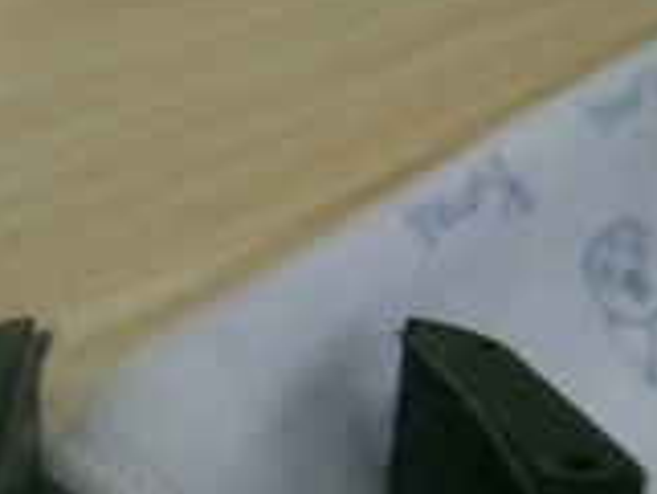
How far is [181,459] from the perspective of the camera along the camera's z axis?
91 millimetres

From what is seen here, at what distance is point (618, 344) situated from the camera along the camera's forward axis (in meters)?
0.16

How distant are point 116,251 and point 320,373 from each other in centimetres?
4.1

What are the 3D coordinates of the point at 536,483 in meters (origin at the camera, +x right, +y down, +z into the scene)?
(0.016, 0.019, 0.075)

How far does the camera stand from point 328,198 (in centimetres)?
16.0

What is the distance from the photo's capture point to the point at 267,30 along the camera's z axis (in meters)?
0.18

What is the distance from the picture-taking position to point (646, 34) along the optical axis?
0.773 feet

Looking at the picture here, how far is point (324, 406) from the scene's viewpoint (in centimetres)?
10.9

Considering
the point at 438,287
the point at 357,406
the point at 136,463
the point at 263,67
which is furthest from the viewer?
the point at 263,67

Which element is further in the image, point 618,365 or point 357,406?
point 618,365

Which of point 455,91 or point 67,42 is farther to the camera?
point 455,91

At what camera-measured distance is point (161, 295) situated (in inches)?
5.24

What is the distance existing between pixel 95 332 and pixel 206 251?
25 millimetres

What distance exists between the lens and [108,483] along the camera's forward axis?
86mm

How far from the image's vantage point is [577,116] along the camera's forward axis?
19.4 centimetres

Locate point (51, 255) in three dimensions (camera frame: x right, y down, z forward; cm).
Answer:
(-4.2, 0.1, 12.9)

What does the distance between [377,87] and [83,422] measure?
0.11 metres

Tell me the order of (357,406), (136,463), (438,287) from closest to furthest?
(136,463)
(357,406)
(438,287)

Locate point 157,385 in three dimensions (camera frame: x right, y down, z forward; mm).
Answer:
(-19, 15, 96)

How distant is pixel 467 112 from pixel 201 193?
0.07m

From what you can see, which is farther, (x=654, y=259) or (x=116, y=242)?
(x=654, y=259)

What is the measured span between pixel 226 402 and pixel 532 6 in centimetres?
15.5

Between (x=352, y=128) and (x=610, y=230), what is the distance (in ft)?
0.17
